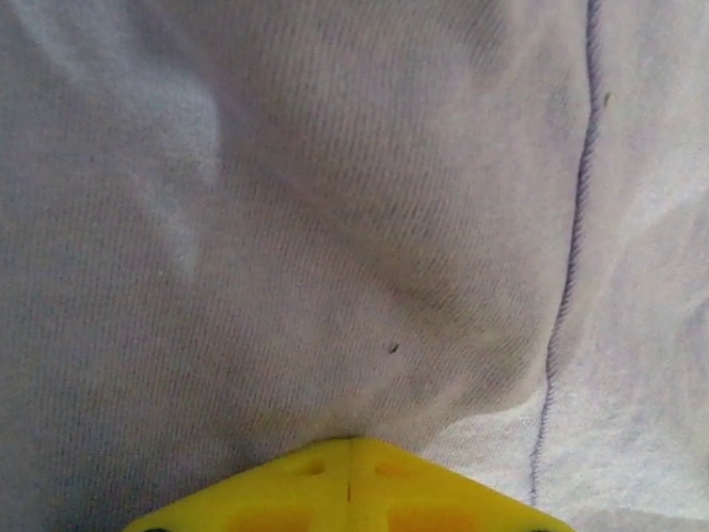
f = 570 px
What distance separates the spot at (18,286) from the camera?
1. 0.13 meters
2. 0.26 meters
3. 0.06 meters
3
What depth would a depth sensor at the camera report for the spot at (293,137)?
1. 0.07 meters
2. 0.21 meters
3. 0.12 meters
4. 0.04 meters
1
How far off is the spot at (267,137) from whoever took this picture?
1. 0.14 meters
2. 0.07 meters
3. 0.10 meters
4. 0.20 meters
2
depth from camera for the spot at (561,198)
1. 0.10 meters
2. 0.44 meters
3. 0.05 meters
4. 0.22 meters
1
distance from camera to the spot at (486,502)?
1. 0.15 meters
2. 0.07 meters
2
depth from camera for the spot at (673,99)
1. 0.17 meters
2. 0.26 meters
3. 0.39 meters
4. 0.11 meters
4
